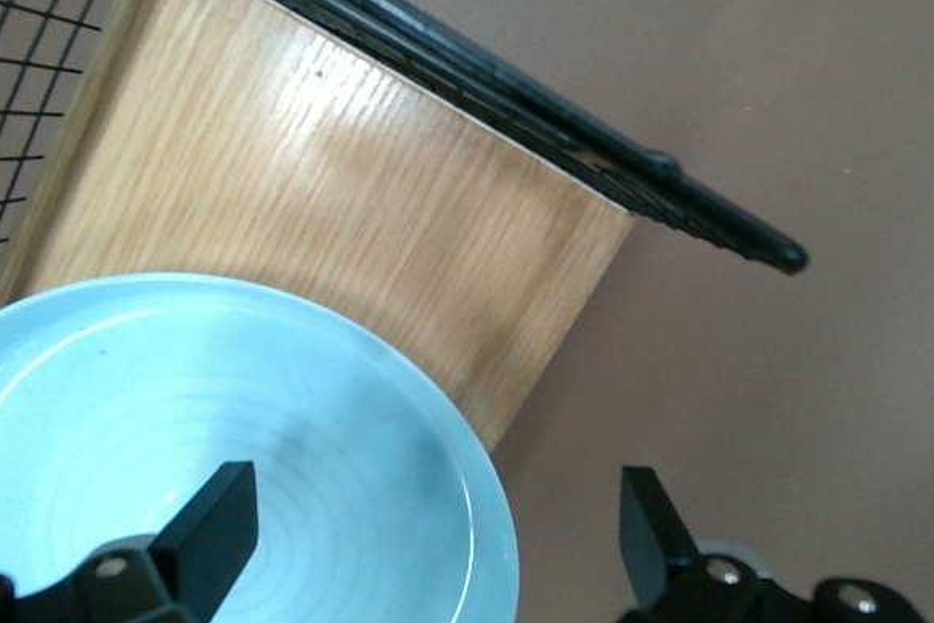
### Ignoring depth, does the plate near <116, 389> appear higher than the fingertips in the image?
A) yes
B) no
A) yes

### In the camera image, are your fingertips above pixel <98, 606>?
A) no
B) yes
B) yes

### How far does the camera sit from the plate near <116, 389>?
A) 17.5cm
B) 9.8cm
A) 17.5cm

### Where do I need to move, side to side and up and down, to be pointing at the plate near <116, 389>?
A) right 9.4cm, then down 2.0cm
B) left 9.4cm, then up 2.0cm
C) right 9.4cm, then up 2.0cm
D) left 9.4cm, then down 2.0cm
B) left 9.4cm, then up 2.0cm

